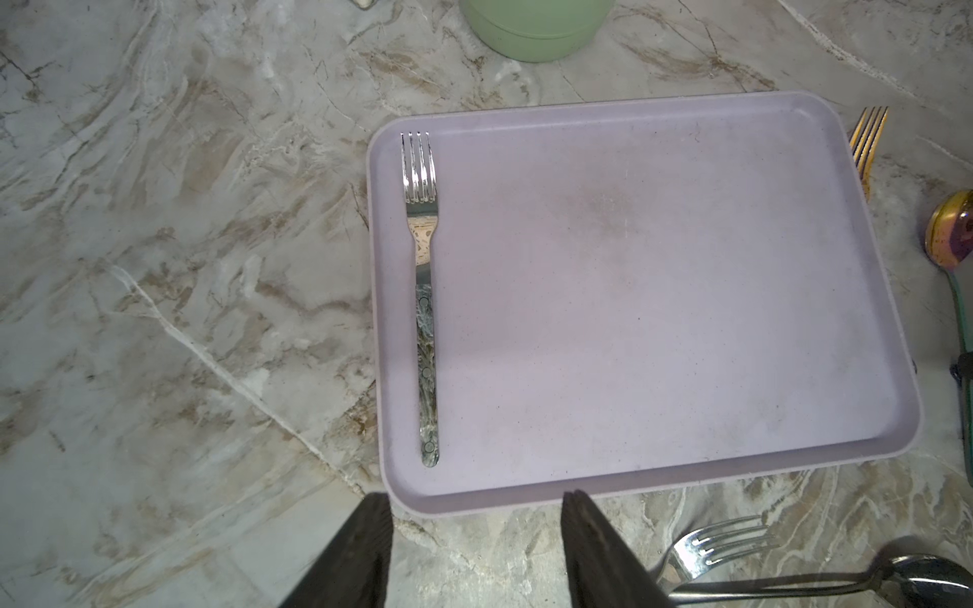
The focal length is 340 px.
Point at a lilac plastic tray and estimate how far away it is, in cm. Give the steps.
Location: (670, 340)
Opposite edges: (610, 102), (657, 488)
Size in pixels = √((657 - 610)² + (488 - 102)²) = 389 px
True size ≈ 27.3 cm
Distance from the camera = focal length · true size / size in pixels = 340 · 27.3 / 389 = 23.9 cm
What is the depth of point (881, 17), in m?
0.309
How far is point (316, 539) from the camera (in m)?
0.222
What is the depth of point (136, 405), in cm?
23.0
